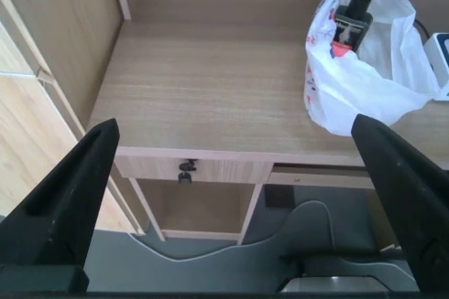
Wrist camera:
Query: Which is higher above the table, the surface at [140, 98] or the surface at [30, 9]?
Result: surface at [30, 9]
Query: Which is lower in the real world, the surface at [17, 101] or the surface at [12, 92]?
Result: surface at [17, 101]
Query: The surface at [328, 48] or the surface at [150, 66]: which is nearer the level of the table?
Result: surface at [150, 66]
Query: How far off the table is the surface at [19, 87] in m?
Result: 0.078
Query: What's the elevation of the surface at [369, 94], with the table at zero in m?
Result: 0.092
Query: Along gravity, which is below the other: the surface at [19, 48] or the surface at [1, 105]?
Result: surface at [1, 105]
